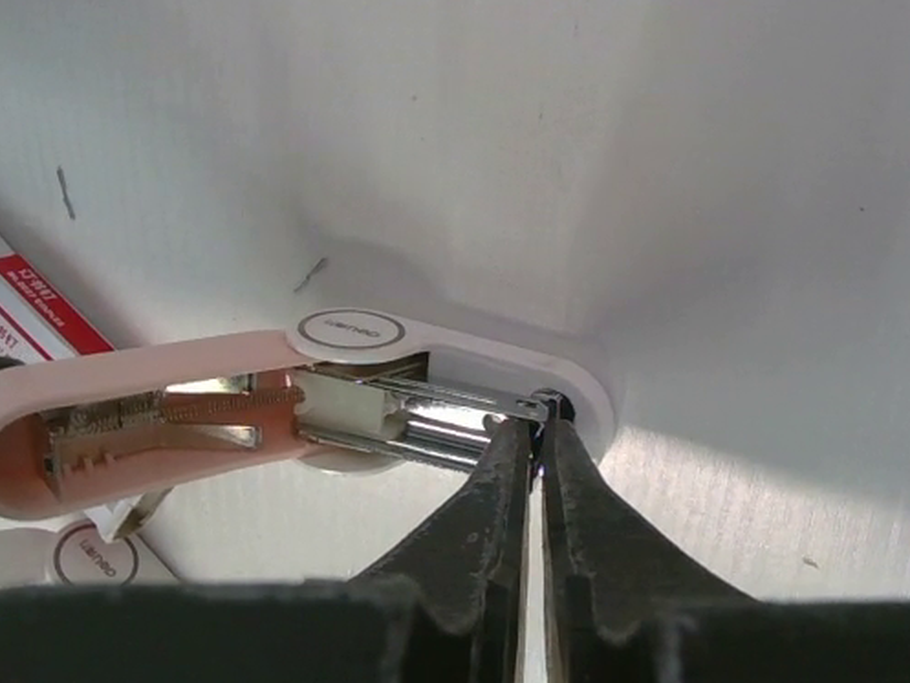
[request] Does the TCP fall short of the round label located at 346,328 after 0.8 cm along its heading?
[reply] Yes.
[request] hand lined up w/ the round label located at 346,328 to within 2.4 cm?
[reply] No.
